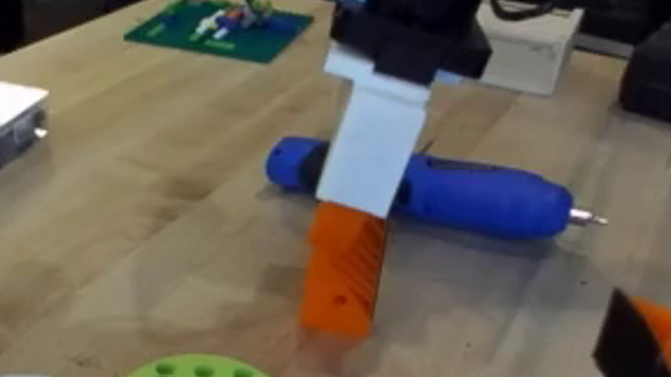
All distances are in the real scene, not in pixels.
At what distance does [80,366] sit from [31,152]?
10.03 inches

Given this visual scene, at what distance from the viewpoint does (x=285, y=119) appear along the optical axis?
714 millimetres

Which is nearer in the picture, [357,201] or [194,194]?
[357,201]

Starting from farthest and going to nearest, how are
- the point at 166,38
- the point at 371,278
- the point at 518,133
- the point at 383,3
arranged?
the point at 166,38, the point at 518,133, the point at 371,278, the point at 383,3

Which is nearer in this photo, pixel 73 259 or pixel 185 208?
pixel 73 259

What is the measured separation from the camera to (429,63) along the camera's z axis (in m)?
0.380

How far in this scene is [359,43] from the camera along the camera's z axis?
38.2cm

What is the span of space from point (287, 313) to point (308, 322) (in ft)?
0.062

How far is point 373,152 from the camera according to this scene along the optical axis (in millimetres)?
401

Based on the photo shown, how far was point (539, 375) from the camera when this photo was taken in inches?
17.87

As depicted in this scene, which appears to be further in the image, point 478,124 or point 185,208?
point 478,124

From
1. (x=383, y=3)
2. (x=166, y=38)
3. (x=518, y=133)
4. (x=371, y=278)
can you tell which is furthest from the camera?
(x=166, y=38)

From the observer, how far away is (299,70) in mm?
814

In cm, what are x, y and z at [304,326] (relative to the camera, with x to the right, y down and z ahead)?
(-1.7, 7.7, 46.8)

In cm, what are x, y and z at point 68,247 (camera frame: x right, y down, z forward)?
(-16.6, 3.6, 51.2)

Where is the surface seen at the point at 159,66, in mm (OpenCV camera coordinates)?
(-166, -115, 797)

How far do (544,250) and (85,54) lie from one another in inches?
18.63

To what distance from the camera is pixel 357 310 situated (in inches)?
17.88

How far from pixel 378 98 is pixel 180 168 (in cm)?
26.5

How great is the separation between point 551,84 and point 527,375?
409 millimetres

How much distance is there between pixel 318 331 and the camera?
0.466 metres

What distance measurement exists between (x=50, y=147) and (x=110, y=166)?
0.056 m

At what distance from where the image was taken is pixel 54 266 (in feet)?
1.614
